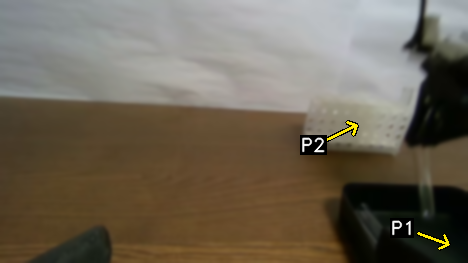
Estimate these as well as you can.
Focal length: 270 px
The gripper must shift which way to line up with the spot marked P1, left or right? right
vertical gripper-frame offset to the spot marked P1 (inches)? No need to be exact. 7 down
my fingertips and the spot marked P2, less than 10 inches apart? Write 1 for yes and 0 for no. 0
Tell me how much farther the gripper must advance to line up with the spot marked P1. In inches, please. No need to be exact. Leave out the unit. 7
